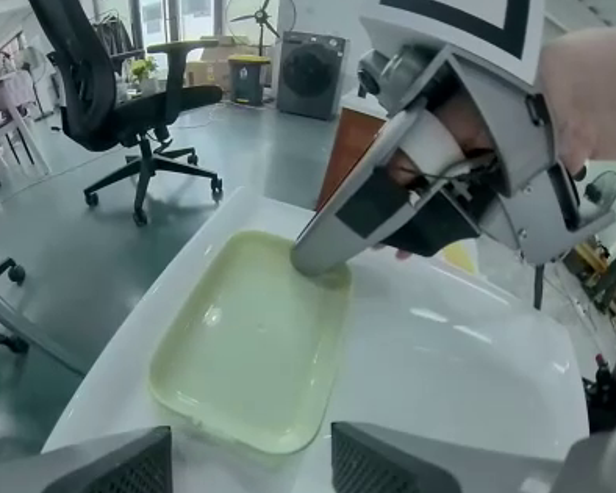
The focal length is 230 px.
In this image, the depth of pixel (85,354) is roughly 396 millimeters.
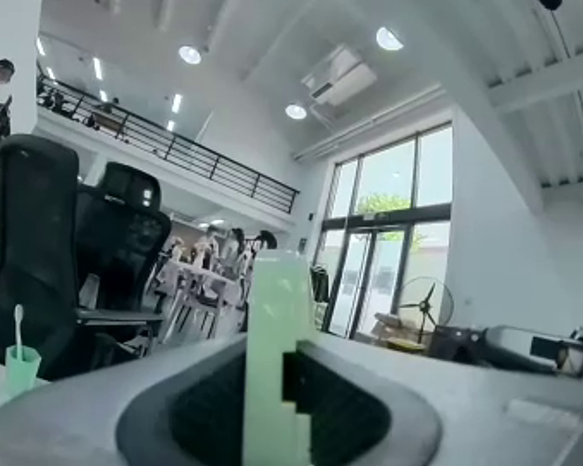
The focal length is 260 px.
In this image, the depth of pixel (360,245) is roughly 5370 millimeters.
